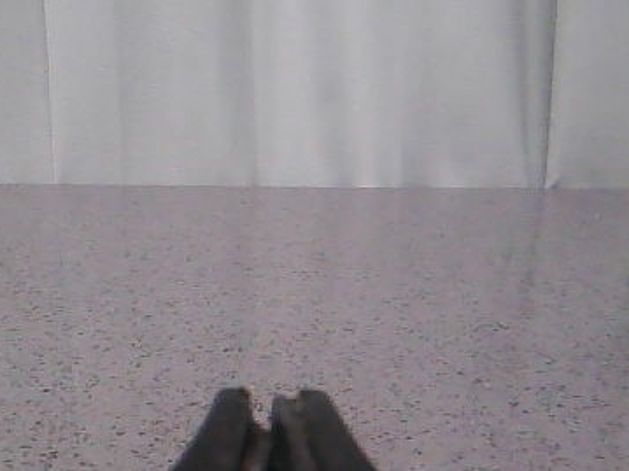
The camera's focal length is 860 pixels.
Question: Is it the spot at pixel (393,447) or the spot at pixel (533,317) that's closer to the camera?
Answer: spot at pixel (393,447)

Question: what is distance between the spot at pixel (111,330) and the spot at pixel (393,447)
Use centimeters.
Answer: 18.1

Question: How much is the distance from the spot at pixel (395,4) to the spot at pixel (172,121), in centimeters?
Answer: 21.9

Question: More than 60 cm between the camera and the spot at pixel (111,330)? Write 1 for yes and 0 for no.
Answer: 0

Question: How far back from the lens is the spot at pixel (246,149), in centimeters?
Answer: 77.6

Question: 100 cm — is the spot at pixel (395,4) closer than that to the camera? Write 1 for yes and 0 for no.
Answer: 1

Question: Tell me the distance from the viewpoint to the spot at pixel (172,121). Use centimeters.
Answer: 76.7

